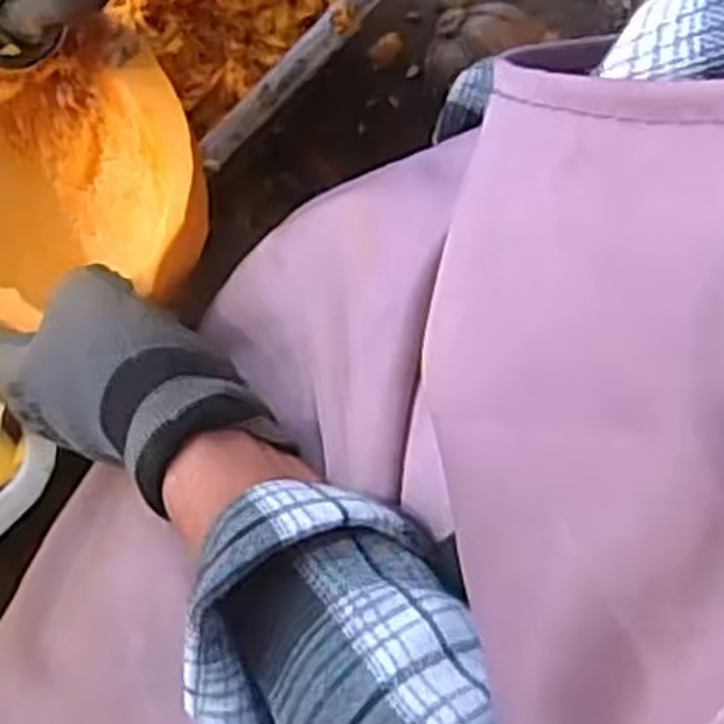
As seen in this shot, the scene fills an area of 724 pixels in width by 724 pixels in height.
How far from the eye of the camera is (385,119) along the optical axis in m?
0.798

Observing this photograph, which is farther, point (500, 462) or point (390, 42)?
point (390, 42)

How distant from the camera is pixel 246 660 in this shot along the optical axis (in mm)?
326

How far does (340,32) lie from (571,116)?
0.360 m

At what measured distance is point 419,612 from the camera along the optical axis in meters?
0.318

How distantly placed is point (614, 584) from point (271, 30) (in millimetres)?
500

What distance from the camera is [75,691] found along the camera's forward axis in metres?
0.345

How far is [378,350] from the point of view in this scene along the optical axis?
0.364m

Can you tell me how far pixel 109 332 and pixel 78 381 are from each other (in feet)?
0.073

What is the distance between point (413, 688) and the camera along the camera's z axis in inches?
11.81

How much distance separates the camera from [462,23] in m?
0.728

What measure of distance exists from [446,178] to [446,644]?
0.156 metres

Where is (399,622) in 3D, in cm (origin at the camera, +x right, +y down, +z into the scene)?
(0.9, 7.5, 31.4)

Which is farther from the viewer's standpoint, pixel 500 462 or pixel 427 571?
pixel 427 571

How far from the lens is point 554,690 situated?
0.242 m

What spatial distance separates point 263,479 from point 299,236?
0.334ft

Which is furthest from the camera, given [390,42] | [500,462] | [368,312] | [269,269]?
[390,42]

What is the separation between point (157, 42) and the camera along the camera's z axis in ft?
1.858

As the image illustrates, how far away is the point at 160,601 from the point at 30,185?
23.2 cm

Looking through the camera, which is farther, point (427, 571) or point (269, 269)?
point (269, 269)

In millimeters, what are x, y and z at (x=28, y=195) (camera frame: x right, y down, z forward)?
(-168, -84, 480)

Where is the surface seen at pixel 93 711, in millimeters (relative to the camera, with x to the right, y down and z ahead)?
(-91, 116, 342)

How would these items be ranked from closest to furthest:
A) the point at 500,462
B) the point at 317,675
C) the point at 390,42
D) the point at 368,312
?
the point at 500,462 < the point at 317,675 < the point at 368,312 < the point at 390,42
